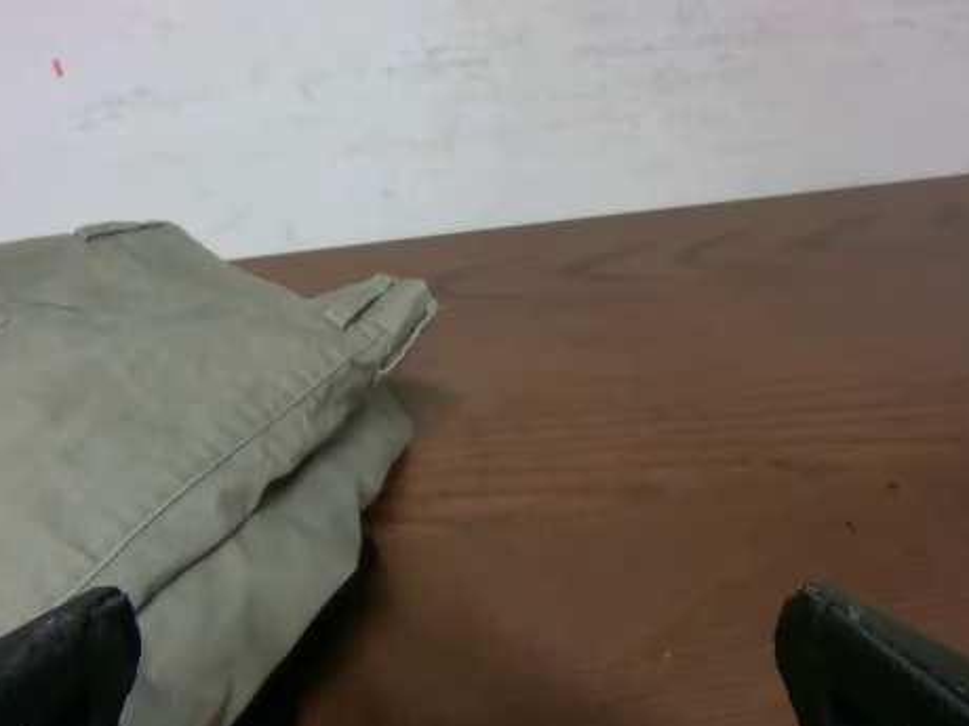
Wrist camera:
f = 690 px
The gripper's remaining advance to be level with the cloth located at column 60, row 392 is 12.1cm.
The cloth located at column 60, row 392 lies to the gripper's left.
